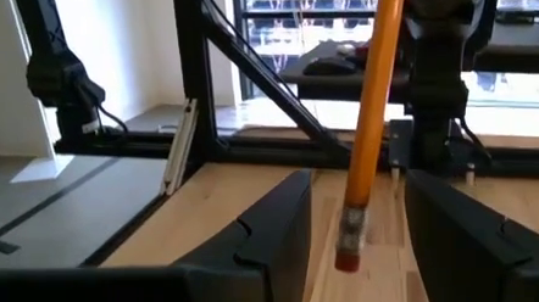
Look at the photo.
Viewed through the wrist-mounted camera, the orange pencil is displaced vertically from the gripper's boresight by 1.3 inches up.
